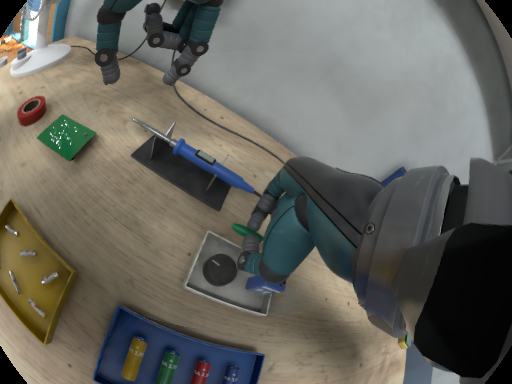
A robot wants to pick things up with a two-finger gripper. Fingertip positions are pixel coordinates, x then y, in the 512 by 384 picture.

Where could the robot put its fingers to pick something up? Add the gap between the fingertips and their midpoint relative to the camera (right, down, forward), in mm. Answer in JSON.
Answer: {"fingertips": [[14, 124], [50, 103]], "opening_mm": 83, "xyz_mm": [-375, -133, 103]}

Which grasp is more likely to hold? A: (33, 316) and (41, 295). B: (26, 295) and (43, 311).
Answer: A

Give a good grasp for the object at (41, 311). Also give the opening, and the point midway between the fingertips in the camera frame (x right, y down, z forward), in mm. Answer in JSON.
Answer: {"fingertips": [[35, 316], [44, 301]], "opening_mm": 25, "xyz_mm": [-208, 112, 48]}

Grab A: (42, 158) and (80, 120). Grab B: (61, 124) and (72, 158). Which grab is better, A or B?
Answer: A

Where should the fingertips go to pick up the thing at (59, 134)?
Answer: [[47, 159], [83, 124]]

